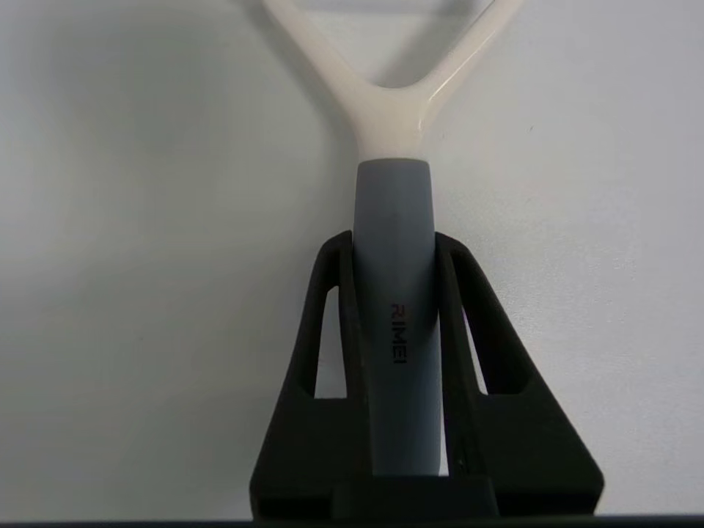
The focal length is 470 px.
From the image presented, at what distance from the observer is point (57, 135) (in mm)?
133

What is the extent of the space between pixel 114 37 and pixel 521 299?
0.138 m

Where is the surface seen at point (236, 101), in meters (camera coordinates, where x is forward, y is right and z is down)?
(0.135, -0.033, -0.046)

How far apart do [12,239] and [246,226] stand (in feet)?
0.213

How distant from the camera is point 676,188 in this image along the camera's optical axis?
14.0 centimetres

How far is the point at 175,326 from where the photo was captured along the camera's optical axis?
13.4 centimetres

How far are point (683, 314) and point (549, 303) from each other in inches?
1.66

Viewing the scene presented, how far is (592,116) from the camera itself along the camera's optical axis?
14.0 cm

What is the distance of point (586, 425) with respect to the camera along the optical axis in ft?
0.456

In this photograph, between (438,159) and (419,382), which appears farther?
(438,159)

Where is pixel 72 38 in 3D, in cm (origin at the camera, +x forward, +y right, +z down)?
(13.4, -7.8, -6.3)

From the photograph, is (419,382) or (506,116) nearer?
(419,382)

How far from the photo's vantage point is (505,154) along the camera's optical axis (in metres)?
0.138

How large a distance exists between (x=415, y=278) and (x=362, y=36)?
7.5 cm

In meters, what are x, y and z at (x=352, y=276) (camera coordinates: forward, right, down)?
(0.106, 0.000, 0.003)

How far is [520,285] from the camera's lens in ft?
0.454

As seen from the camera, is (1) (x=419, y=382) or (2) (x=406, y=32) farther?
(2) (x=406, y=32)

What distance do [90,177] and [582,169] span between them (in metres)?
0.142

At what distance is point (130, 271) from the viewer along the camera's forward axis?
0.134 metres

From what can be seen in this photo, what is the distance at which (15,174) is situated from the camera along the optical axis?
0.133m

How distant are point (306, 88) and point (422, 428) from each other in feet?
0.319
